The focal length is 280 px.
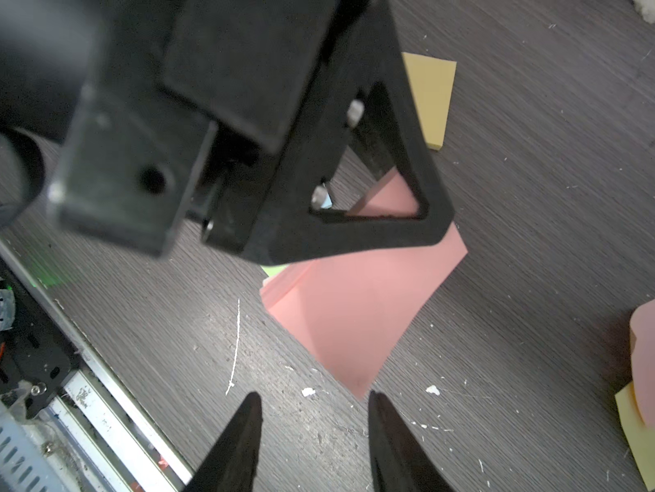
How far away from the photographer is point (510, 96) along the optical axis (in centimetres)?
24.9

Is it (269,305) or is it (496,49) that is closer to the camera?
(269,305)

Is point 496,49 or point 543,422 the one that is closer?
point 543,422

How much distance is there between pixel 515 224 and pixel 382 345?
19.7 centimetres

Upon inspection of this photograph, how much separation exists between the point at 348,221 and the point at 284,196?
2.5 centimetres

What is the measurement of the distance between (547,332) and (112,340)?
0.379m

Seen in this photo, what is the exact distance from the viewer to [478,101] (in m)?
0.251

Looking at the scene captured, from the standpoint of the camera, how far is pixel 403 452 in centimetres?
6.7

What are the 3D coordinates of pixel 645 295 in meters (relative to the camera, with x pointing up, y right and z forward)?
(-0.037, 0.255, 0.229)

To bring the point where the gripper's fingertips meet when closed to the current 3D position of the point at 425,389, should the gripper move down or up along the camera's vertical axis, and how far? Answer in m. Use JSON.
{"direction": "down", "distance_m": 0.060}

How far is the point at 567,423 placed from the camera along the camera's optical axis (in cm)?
22.3

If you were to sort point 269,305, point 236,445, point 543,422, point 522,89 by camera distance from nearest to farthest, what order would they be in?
point 236,445 < point 269,305 < point 543,422 < point 522,89

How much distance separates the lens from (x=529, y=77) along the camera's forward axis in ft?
0.821

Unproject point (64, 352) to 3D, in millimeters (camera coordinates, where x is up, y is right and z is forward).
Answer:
(-89, -237, 239)

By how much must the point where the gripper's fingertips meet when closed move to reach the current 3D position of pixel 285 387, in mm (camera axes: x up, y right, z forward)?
(-63, -35, 142)

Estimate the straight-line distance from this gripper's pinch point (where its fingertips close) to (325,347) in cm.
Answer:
1.8

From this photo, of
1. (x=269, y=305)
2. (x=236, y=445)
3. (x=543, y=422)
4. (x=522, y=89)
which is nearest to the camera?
(x=236, y=445)

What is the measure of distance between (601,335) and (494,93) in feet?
0.683

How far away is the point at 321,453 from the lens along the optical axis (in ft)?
0.754

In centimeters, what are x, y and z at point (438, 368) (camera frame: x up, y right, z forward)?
(-9.5, 9.2, 23.1)

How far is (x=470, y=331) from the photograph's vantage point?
23.3 centimetres

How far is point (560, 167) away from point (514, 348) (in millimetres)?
148

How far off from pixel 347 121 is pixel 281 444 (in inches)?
9.92

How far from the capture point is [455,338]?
0.764 ft

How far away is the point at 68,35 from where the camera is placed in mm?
44

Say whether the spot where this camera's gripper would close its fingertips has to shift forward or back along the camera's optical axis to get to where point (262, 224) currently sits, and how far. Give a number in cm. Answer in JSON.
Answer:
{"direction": "back", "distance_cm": 3.2}

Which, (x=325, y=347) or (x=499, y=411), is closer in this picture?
(x=325, y=347)
